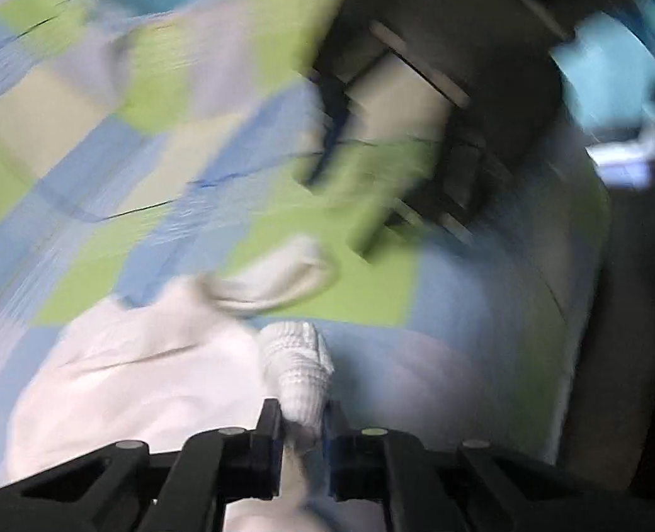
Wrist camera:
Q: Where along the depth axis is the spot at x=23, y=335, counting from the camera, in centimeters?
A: 42.4 centimeters
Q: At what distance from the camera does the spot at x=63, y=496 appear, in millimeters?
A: 69 millimeters
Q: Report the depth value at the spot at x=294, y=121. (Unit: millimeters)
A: 439 millimeters
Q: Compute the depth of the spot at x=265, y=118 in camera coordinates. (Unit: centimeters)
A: 49.0 centimeters
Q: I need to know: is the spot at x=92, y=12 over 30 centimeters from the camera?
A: yes
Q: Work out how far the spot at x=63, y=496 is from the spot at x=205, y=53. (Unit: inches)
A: 24.3 inches
